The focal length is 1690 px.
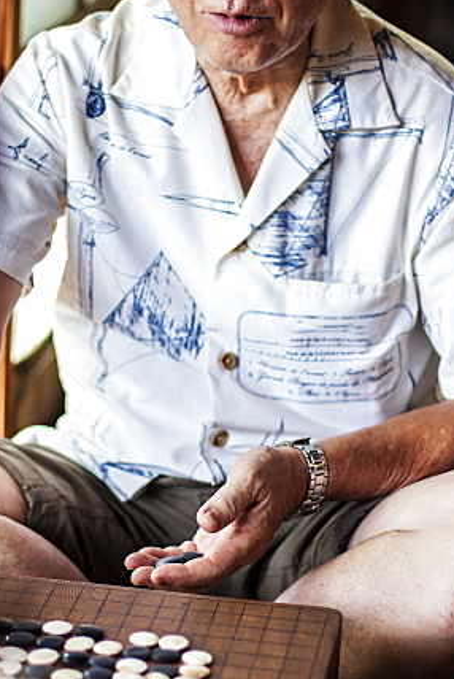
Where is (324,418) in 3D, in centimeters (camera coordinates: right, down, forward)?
(11, 9, 189)

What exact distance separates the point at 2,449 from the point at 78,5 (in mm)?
1519

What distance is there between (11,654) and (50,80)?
77 centimetres

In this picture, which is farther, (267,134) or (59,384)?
(59,384)

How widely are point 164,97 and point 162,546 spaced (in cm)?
51

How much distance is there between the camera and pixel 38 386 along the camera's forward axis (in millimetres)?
2964

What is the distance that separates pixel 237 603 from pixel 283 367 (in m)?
0.51

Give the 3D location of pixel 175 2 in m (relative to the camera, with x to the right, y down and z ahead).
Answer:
(-0.06, -0.36, 1.81)

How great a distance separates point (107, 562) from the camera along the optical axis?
1936 millimetres

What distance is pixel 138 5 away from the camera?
1960mm

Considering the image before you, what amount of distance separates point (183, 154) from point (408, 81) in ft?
0.86

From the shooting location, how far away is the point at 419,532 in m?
1.78

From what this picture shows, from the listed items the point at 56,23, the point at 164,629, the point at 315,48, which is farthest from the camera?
the point at 56,23

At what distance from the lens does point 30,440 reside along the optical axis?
2.09 meters

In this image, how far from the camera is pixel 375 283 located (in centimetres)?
186

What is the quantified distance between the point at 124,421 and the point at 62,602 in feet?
1.78

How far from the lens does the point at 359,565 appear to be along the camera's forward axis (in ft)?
5.80

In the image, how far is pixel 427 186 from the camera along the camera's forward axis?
1839mm

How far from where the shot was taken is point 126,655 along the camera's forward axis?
133 centimetres

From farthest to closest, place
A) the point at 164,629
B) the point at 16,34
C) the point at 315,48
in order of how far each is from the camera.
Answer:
the point at 16,34, the point at 315,48, the point at 164,629

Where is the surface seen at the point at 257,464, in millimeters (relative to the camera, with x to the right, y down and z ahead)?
(30, 122, 1657)

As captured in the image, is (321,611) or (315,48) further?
(315,48)

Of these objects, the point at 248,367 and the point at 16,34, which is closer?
the point at 248,367
